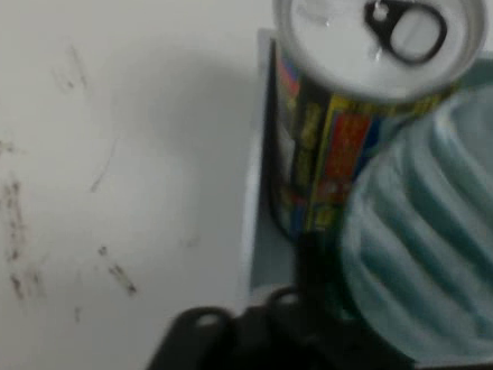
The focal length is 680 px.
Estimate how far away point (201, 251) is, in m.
0.281
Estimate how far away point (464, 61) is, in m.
0.164
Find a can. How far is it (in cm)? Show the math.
Pixel: (381, 11)
Edge pixels: (273, 7), (405, 124)
Size in pixels = √((405 - 273)² + (124 - 7)²) = 176 px
Physical size ≈ 4.2 cm
Distance = focal length × physical size / size in pixels = 680 × 4.2 / 176 = 16.2 cm
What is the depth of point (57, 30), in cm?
31.6
